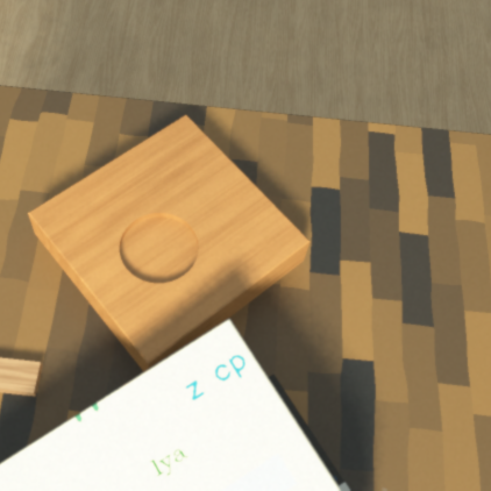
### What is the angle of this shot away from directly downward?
28 deg.

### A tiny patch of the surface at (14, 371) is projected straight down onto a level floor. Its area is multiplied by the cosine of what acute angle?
0 deg.

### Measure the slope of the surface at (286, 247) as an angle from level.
1 deg.

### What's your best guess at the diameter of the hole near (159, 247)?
0.027 metres.

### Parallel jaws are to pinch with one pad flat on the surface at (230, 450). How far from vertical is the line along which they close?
11 deg.

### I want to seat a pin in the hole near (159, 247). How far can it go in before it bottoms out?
0.003 metres.

